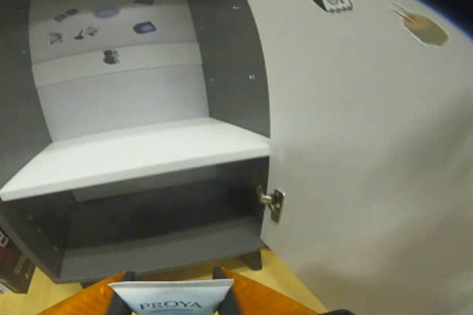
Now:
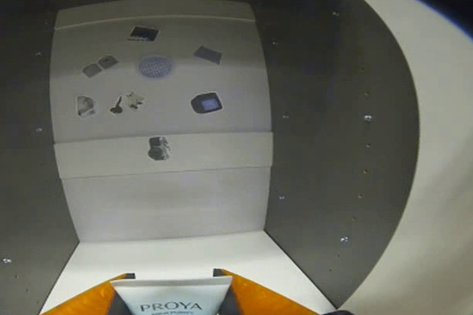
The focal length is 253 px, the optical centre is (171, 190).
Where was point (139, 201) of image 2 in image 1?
[100, 99]
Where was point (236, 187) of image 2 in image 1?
[176, 81]
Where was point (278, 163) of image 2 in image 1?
[204, 56]
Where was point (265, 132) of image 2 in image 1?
[192, 42]
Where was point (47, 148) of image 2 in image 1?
[27, 66]
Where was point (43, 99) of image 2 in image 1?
[24, 35]
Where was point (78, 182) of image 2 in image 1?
[52, 91]
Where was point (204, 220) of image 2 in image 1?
[155, 110]
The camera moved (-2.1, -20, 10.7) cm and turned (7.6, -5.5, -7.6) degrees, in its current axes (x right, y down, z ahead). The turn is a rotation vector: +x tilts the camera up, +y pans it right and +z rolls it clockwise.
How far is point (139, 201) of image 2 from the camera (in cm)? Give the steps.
Same point in image 1: (100, 99)
Lens distortion: too large to triangulate
Estimated depth ≈ 45.0 cm
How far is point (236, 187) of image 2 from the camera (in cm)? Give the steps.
Same point in image 1: (176, 81)
Lens distortion: too large to triangulate
Estimated depth ≈ 45.1 cm
